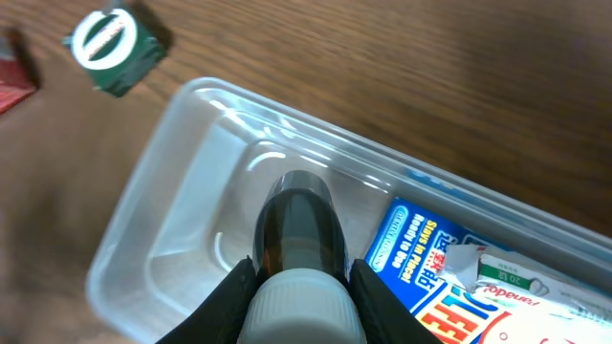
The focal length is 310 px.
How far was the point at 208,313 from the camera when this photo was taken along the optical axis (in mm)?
62

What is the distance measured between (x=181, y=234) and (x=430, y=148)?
7.35 inches

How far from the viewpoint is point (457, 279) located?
0.517 ft

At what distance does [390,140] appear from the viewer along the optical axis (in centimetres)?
23.8

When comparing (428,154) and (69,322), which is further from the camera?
(69,322)

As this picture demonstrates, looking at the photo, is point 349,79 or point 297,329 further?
point 349,79

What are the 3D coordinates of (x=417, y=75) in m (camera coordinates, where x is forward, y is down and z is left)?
(0.240, -0.074, -0.089)

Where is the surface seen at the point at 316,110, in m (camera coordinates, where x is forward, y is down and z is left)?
(0.249, -0.048, -0.010)

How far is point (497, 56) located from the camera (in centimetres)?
23.2

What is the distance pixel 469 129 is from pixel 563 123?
0.208ft

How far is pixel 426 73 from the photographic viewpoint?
0.784 feet

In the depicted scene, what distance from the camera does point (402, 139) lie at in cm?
23.6

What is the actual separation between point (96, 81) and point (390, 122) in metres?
0.242

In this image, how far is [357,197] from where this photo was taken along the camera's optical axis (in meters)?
0.234

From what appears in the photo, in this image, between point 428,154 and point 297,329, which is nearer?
point 297,329

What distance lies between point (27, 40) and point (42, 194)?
0.513 ft

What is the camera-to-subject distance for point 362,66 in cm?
24.8

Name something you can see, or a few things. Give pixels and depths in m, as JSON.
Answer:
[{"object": "white cap", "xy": [302, 311], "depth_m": 0.071}]
